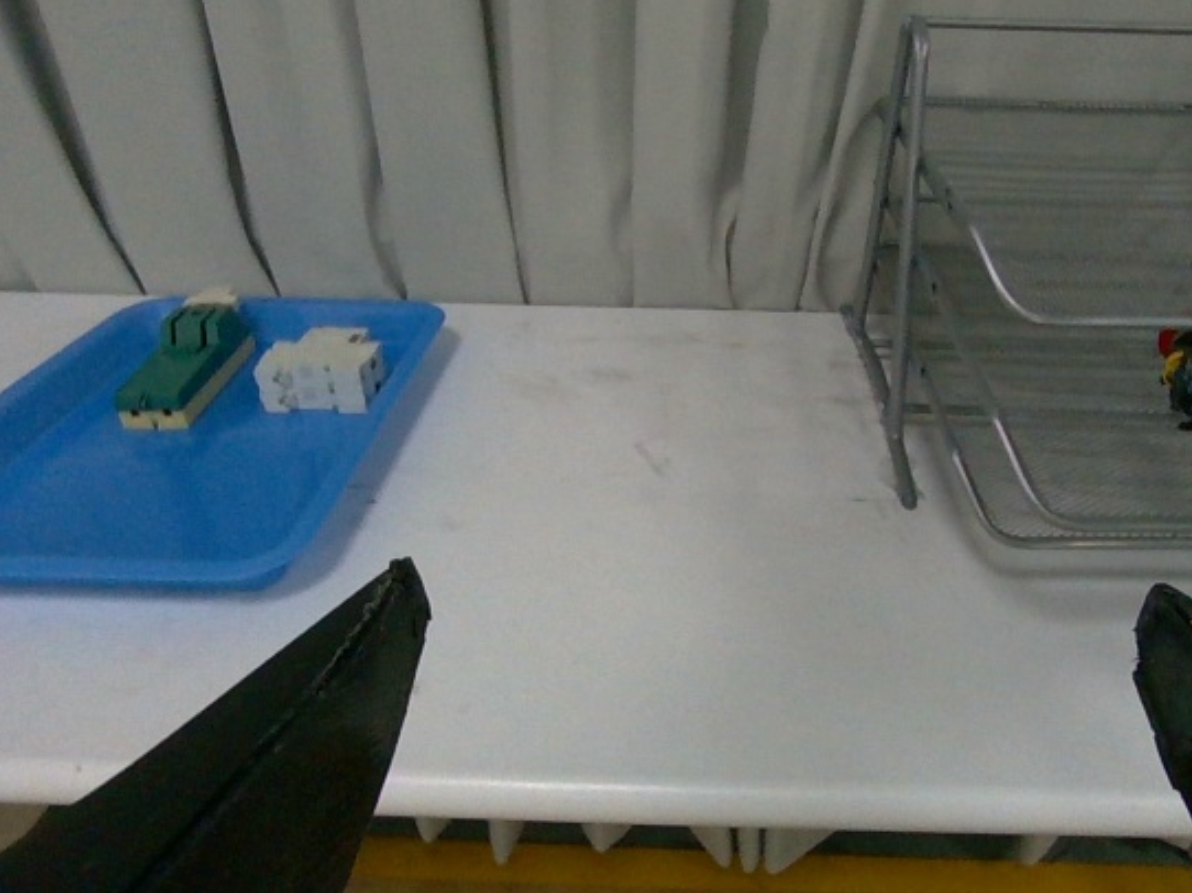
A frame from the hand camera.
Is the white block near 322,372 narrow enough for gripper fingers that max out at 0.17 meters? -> Yes.
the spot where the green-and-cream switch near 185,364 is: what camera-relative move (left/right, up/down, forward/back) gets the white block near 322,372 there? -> 0.102 meters left, then 0.006 meters up, then 0.015 meters forward.
